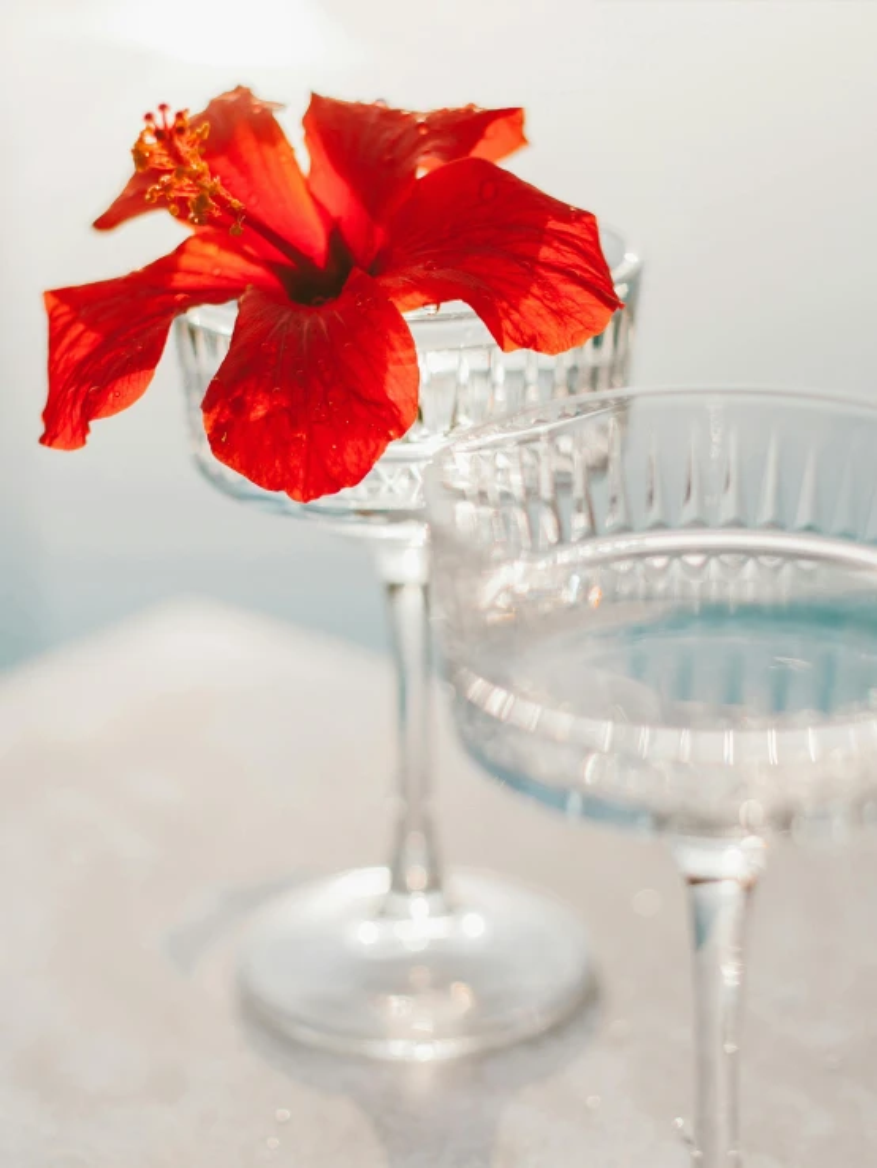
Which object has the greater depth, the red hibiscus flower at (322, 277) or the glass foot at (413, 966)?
the glass foot
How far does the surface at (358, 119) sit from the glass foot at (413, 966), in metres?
about 0.197 metres
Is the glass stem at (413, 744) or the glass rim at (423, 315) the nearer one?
the glass rim
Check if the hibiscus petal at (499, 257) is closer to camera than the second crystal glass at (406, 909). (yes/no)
yes
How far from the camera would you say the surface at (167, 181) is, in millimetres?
about 505 millimetres
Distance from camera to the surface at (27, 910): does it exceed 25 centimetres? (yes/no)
yes
